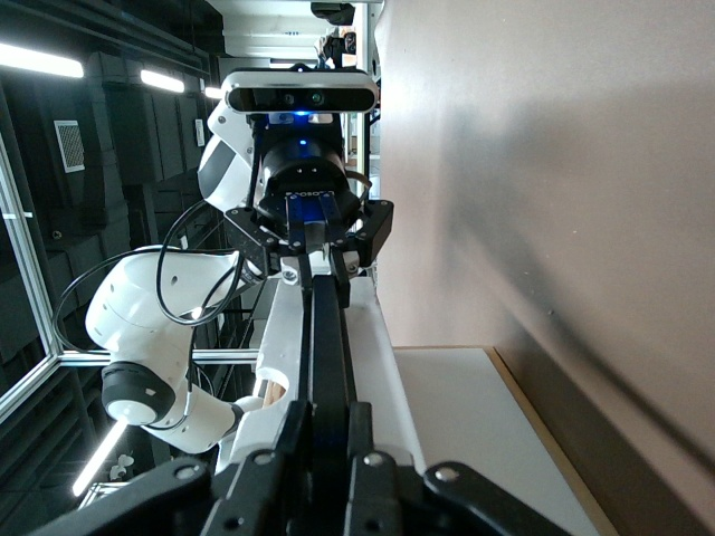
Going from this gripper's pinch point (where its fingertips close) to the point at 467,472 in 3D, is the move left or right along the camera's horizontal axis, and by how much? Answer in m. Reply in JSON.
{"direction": "right", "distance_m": 0.038}

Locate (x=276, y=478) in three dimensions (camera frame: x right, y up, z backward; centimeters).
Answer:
(-2.2, -5.4, -11.0)

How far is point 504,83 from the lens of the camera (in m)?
0.397

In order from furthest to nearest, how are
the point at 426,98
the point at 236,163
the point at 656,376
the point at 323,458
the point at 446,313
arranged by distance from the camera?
the point at 426,98, the point at 446,313, the point at 236,163, the point at 656,376, the point at 323,458

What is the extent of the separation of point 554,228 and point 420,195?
1.591 ft

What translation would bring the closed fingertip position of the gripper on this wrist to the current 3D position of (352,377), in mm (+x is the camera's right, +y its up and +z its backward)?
(7, 13, -24)

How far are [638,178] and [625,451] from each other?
0.148m

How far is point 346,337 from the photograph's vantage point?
0.213 meters

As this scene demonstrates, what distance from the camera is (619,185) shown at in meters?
0.237

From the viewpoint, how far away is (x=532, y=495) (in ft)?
0.841

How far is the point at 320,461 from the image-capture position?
0.144m

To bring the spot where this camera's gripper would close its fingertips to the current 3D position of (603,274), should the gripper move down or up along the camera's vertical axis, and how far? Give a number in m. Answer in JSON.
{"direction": "up", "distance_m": 0.057}

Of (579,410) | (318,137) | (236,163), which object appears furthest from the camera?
(236,163)

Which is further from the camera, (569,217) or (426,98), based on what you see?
(426,98)

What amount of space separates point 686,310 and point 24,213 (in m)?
1.722

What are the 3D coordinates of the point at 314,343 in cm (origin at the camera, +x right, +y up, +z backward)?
(-2.1, -3.3, -19.7)

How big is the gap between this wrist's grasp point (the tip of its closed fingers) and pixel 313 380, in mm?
20

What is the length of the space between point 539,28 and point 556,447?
310 mm

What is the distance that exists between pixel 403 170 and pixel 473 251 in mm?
512

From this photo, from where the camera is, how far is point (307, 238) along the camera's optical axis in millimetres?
300

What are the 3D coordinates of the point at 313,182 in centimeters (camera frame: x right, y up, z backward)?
(-3.7, 6.9, -34.1)

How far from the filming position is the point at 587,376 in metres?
0.271

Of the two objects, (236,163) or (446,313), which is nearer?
(236,163)

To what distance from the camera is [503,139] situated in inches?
15.81

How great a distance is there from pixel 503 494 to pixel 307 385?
0.108 m

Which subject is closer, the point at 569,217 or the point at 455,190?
the point at 569,217

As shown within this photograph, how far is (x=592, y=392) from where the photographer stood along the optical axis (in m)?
0.264
